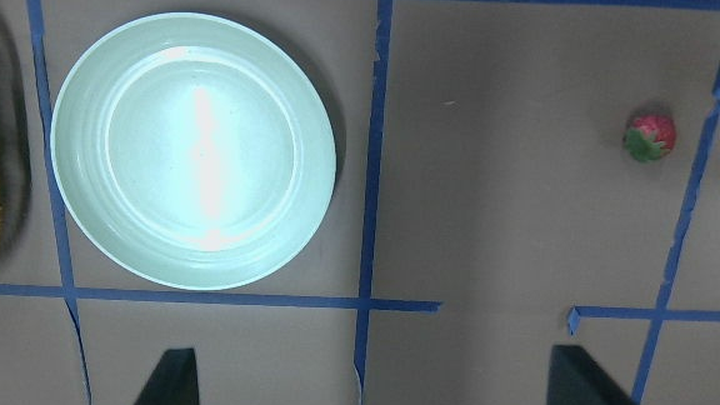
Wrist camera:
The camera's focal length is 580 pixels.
For alignment with the plate located at (193, 156), would you move the gripper left or right?
Left
For alignment with the red strawberry, would you move the gripper left or right?
Right
What is the forward (approach-axis) distance from the jaw tips to the red strawberry?
25.3 centimeters
How far ahead of the fingertips is the plate located at (193, 156), measured along the gripper's pointing direction?
27.4 centimeters
For the tool to point directly at the plate located at (193, 156), does it move up or down in the camera picture?
Up
